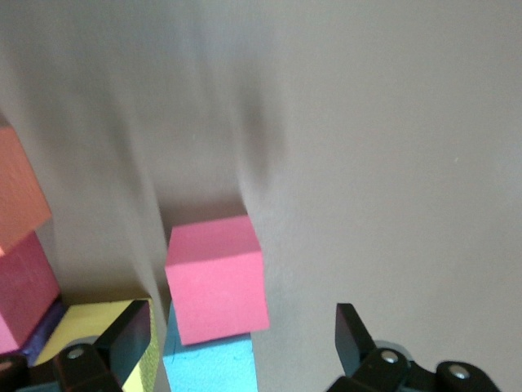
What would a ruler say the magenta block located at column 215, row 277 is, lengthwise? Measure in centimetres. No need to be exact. Probably 8 cm.
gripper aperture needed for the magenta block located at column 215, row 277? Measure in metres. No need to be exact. Maybe 0.05 m.
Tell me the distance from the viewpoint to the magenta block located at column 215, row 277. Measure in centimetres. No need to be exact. About 18 cm.
